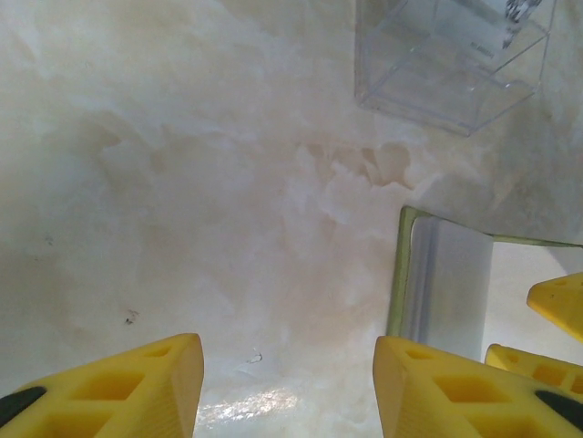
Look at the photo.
Relative to the jaws, the side-to-side position of the holder at 446,273 is 4 in to the right.
Looking down the gripper's axis, the fingertips are behind the holder at 446,273 by 5 in.
